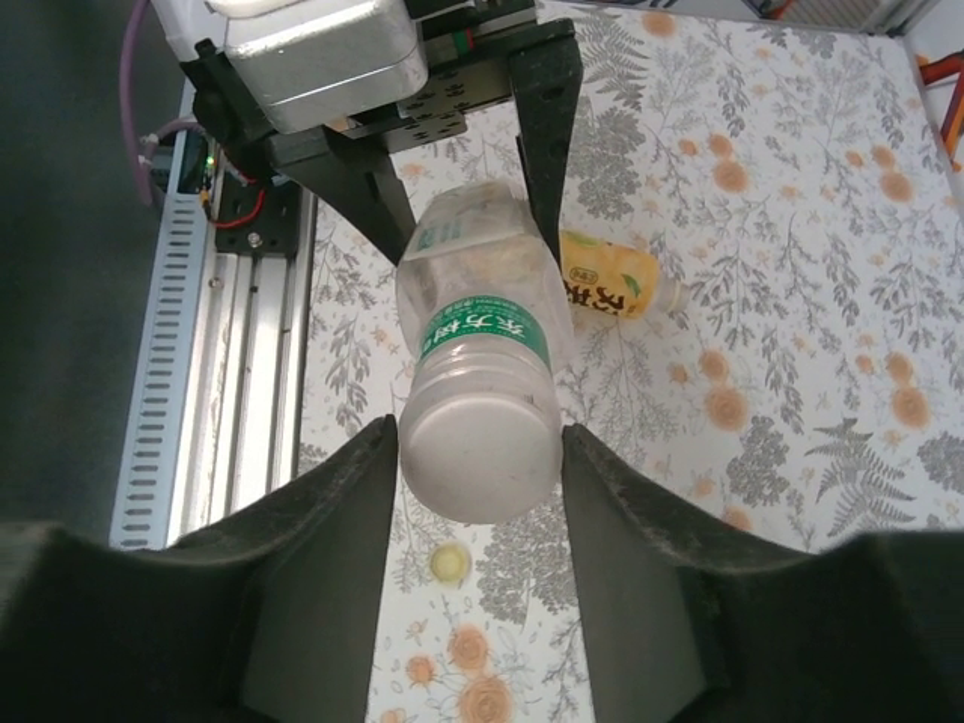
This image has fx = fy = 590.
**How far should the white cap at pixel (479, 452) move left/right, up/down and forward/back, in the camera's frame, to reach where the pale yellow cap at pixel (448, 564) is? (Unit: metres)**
0.028 m to the left / 0.140 m down / 0.330 m forward

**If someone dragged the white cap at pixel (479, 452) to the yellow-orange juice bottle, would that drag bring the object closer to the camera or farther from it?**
farther

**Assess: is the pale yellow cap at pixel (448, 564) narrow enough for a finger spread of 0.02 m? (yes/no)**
no

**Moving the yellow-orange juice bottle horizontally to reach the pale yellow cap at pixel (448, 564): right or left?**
left

